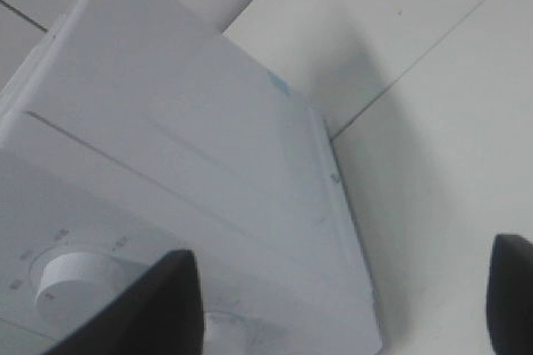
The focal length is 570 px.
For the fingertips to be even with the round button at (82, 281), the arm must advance 4 inches.
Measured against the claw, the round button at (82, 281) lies left.
